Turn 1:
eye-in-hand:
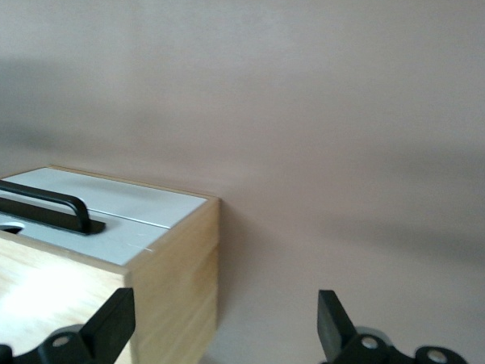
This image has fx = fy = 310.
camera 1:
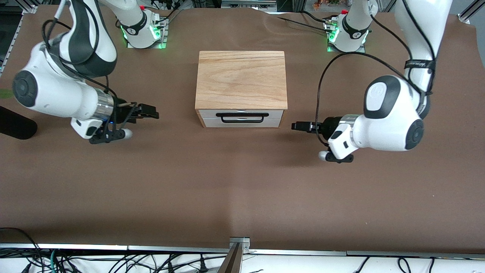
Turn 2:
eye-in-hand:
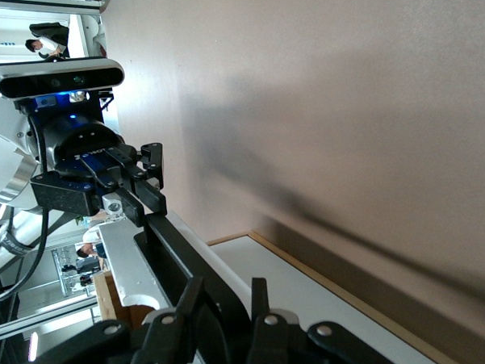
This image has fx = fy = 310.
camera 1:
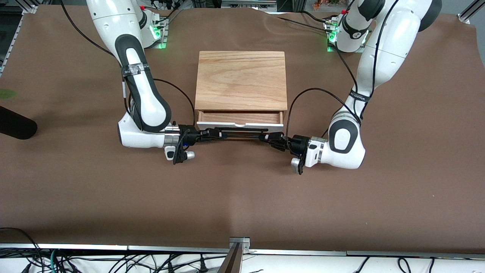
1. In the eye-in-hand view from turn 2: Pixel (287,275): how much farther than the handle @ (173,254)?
11.6 cm
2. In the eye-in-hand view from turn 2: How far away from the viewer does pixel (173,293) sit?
19.2 cm
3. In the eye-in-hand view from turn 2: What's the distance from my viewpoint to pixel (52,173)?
29.7 cm
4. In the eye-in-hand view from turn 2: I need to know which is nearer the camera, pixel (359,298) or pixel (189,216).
pixel (359,298)
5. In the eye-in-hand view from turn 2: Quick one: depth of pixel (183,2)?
49.2 cm
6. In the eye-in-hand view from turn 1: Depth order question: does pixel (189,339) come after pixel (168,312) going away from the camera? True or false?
true
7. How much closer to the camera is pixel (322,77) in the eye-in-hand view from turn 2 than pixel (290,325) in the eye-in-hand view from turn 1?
21.7 cm
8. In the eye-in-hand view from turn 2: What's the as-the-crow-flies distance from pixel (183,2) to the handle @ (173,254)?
44.4 cm
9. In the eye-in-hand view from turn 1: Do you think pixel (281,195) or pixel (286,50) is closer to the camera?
pixel (286,50)
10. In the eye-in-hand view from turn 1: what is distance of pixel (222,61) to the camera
39.4 cm
